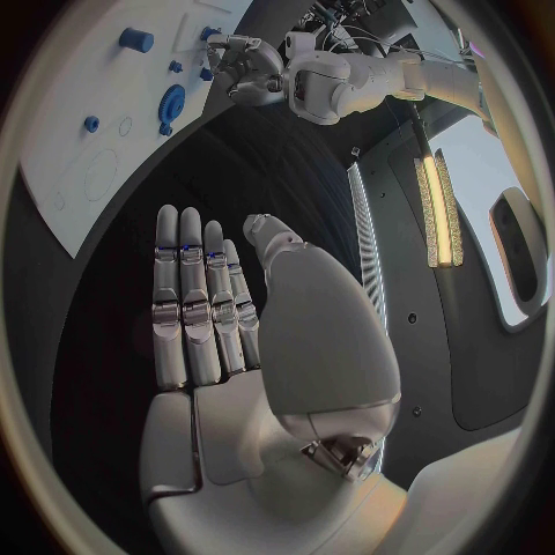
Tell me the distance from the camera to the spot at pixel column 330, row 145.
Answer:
2.45 m
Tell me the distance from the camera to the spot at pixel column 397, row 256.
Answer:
1.31 m
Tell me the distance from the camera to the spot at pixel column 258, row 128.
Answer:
1.05 m
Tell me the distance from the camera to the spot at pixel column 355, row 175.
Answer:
2.36 m
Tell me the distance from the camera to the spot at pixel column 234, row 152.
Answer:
0.78 m
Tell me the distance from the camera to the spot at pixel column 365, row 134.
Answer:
2.07 m
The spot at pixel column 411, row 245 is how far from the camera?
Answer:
1.20 m
